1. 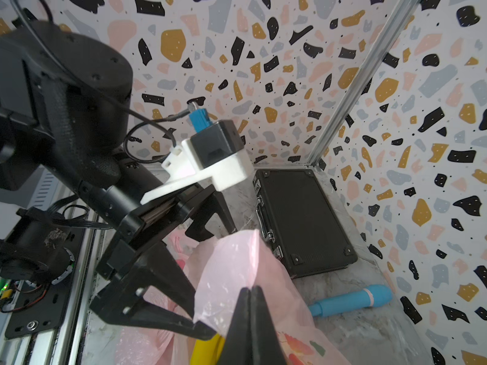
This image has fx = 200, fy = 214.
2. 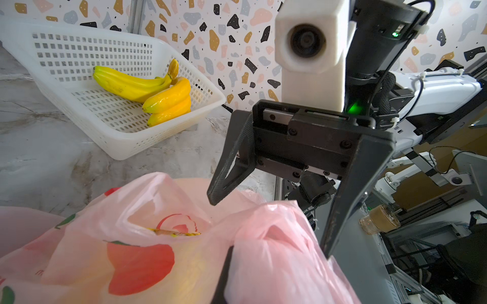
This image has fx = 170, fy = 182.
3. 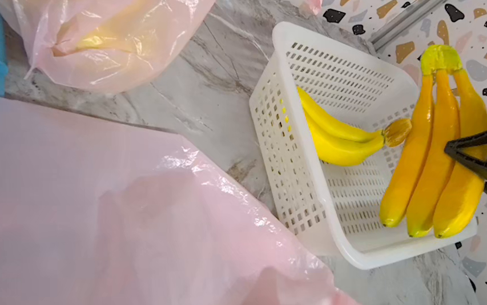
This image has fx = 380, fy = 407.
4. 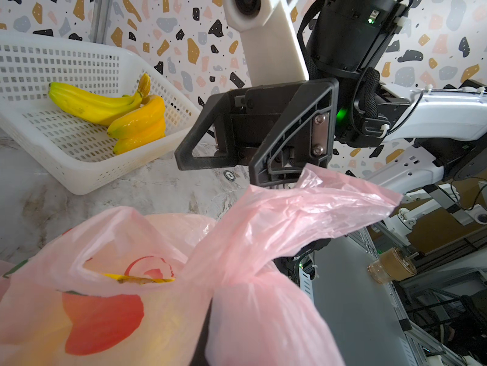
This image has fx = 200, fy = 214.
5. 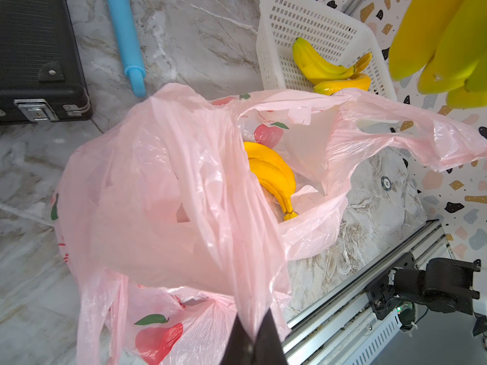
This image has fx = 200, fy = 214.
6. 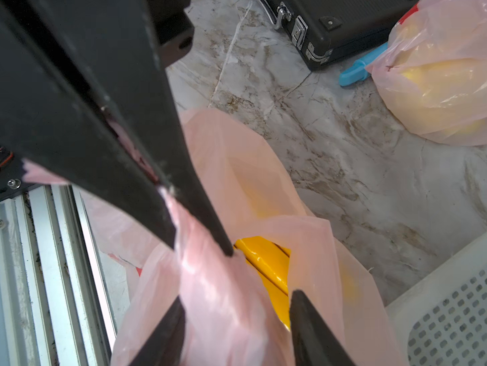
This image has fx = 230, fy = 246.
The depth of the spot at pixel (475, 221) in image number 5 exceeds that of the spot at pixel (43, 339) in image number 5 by 0.306 meters.
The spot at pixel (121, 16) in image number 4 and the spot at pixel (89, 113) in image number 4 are 0.413 meters apart.
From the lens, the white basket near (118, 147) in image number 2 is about 0.272 meters away.
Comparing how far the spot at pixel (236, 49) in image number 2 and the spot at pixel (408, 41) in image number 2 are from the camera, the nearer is the spot at pixel (408, 41) in image number 2.
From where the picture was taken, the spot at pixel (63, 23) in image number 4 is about 0.515 meters away.
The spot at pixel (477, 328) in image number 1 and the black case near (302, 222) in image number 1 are 0.393 meters apart.
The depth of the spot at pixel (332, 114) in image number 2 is 0.139 meters.
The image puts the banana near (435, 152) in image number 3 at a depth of 0.427 meters.
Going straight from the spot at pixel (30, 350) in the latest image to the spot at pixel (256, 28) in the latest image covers 0.531 meters.
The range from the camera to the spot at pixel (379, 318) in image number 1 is 0.486 meters.
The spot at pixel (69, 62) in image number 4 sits 0.372 meters from the camera.
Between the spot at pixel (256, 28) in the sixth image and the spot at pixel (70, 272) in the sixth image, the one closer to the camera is the spot at pixel (70, 272) in the sixth image.
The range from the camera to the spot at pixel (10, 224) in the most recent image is 0.296 meters.
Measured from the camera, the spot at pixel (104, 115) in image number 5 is 0.327 meters away.
